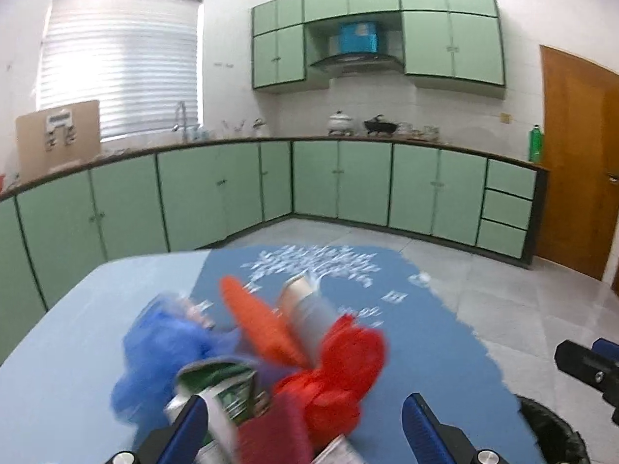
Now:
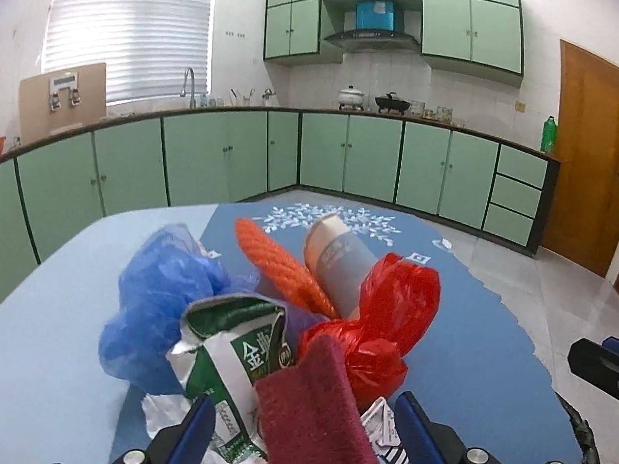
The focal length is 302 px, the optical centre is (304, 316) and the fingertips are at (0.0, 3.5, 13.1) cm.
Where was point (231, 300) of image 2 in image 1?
[213, 364]
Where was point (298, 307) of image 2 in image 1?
[273, 361]
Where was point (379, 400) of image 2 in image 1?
[337, 439]
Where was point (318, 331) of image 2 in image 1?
[286, 384]
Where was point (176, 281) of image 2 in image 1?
[169, 349]
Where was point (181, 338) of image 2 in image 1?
[177, 394]
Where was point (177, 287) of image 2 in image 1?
[170, 353]
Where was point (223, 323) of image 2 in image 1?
[209, 381]
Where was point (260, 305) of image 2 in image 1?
[237, 366]
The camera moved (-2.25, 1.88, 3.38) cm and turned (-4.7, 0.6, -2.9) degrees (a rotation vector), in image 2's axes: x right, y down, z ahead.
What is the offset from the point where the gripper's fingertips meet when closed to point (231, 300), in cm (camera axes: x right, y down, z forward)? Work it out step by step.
In image 1: (213, 364)
Lens distortion: too large to triangulate
Depth by eye ≈ 14.6 cm
Right of the camera = (x - centre x) · depth / focal length = (231 - 304) · 14.6 / 302 = -3.5 cm
Down from the camera = (y - centre y) · depth / focal length = (300 - 316) · 14.6 / 302 = -0.8 cm
From the fingertips = (right, down, depth) - fingertips = (-3.5, -0.8, 14.6) - (0.0, 3.5, 13.1) = (-3.5, -4.3, 1.5) cm
Between the fingers? no
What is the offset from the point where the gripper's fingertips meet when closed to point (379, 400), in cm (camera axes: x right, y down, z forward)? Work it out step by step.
In image 1: (337, 439)
Lens distortion: small
Without the rotation = (337, 439) rotated by (4.7, -0.6, 2.9) degrees = (327, 412)
Shift in x = 327 - 379 = -52 px
Pixels from centre = 327 - 304 = 23 px
Depth = (focal length · move right - pixels from centre · move ahead) / shift = (302 · (-2.25) - 23 · 3.38) / (-52) = (-679.5 - 77.74) / (-52) = -757.24 / (-52) = 14.6 cm
Right of the camera ≈ 3.8 cm
Down from the camera ≈ 4.3 cm
From the fingertips = (right, down, depth) - fingertips = (3.8, 4.3, 14.6) - (0.0, 3.5, 13.1) = (3.8, 0.8, 1.5) cm
Between the fingers? maybe
